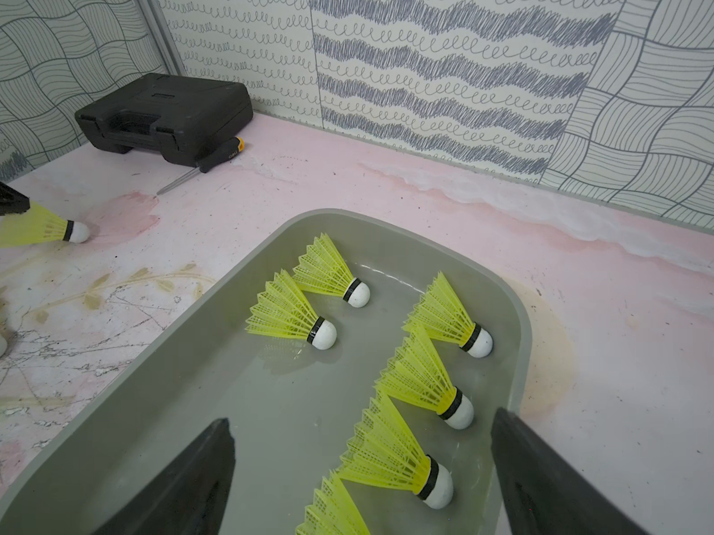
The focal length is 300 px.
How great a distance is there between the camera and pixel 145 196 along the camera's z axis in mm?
463

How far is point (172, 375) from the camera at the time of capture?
10.15 inches

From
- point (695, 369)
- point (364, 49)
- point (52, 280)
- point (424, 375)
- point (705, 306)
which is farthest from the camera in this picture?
point (364, 49)

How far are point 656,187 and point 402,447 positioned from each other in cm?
48.7

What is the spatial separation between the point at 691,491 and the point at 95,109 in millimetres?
854

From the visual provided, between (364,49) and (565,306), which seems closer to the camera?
(565,306)

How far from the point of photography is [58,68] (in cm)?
53.9

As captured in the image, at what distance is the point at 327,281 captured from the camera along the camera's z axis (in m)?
0.309

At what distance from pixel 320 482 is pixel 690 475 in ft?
0.935

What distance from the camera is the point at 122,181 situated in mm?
489

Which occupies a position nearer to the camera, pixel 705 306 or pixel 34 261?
pixel 705 306

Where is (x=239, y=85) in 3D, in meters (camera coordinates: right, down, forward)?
(-0.218, -0.316, 0.553)

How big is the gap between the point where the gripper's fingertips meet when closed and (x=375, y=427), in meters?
0.115

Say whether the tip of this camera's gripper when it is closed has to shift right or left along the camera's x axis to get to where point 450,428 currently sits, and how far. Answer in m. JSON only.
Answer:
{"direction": "right", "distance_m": 0.075}

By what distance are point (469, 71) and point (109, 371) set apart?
0.554 meters

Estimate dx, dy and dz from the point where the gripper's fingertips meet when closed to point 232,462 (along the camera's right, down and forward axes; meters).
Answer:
(-0.042, 0.010, 0.002)

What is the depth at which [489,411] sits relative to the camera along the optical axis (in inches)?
9.23

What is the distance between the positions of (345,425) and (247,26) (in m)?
0.648

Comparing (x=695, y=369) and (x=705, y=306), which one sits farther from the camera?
(x=705, y=306)

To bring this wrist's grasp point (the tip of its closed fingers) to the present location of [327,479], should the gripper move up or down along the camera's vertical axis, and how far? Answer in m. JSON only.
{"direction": "down", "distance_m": 0.099}

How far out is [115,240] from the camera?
0.406 m

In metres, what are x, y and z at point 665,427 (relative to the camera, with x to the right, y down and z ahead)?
(0.260, 0.126, 0.250)

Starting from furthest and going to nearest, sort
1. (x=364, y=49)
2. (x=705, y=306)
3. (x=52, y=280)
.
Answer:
(x=364, y=49) > (x=52, y=280) > (x=705, y=306)

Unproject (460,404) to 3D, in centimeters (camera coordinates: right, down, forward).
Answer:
(8.3, 10.1, 23.8)

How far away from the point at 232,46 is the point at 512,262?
640mm

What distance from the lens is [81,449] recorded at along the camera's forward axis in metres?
0.211

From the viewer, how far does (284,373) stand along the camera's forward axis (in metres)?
0.285
